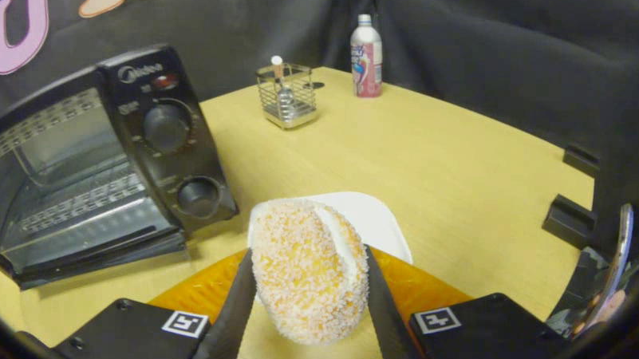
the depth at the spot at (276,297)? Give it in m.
That's 0.104 m.

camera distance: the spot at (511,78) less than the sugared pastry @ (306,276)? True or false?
False

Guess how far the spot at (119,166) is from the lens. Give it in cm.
I'd say 26.8 cm.

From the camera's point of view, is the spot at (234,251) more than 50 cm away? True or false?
False

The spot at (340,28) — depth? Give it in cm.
69.8 cm.

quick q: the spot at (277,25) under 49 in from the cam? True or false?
True

